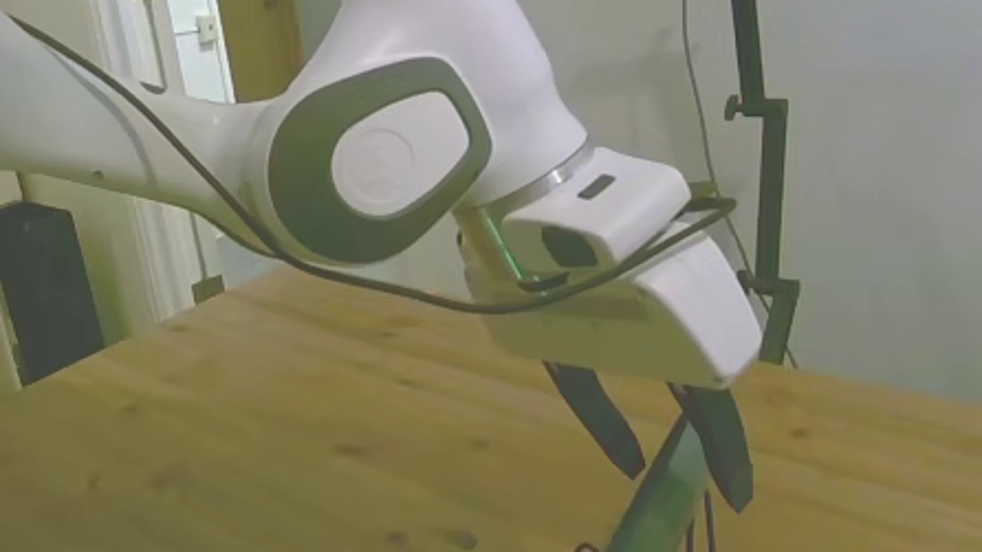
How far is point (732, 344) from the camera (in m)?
0.409
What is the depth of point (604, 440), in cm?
54.9
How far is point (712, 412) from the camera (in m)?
0.456
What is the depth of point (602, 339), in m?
0.473
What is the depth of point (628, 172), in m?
0.439
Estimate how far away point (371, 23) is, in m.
0.422
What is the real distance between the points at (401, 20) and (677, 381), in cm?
23.4
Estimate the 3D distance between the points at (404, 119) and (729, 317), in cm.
18.1
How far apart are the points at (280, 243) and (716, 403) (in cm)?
24.3
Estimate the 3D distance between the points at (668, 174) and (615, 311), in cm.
7.8
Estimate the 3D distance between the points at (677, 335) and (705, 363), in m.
0.018
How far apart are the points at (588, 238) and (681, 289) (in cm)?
4.9
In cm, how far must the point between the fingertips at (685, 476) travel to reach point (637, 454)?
4.1
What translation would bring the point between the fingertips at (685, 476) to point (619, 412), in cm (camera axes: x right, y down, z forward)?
-3.2, -2.9, 3.2
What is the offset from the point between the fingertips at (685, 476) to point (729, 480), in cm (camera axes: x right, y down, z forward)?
0.8, -1.6, -5.1
